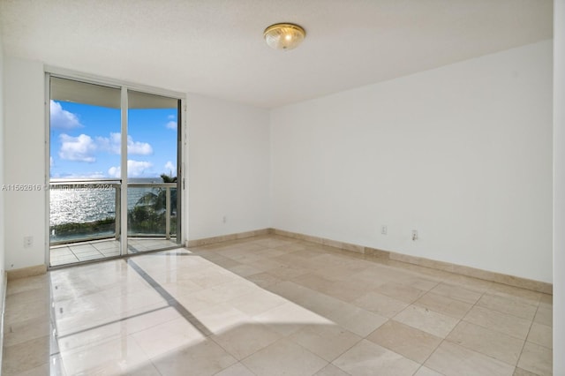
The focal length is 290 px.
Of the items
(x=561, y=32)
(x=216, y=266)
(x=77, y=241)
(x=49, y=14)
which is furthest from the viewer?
(x=77, y=241)

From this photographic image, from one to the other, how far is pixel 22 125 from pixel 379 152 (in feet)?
14.7

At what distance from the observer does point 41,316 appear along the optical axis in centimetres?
245

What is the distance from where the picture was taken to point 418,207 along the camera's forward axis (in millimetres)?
3842

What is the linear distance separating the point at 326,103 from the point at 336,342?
3.82 m

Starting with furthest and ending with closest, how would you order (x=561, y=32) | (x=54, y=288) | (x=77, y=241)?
1. (x=77, y=241)
2. (x=54, y=288)
3. (x=561, y=32)

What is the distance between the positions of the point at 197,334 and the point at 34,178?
290cm

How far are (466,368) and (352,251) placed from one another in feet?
9.04

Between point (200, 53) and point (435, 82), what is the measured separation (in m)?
2.83

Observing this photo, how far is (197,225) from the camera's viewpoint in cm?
488

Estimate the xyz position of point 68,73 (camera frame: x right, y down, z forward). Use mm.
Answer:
(-2679, -1431, 3660)

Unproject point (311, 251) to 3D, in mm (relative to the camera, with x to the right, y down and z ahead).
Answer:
(448, 985, 4566)

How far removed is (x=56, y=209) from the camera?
3.84 m

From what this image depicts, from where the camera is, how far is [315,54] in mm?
3215

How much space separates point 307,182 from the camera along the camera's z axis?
5285 millimetres

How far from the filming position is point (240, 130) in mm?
5465

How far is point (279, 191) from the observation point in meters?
5.82

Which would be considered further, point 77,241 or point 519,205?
point 77,241

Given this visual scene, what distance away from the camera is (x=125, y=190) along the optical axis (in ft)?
13.7

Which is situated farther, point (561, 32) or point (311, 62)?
point (311, 62)

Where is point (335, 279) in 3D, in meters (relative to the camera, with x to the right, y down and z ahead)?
(0.60, 1.04, 3.33)

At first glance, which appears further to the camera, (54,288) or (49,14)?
(54,288)

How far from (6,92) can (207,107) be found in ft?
8.18
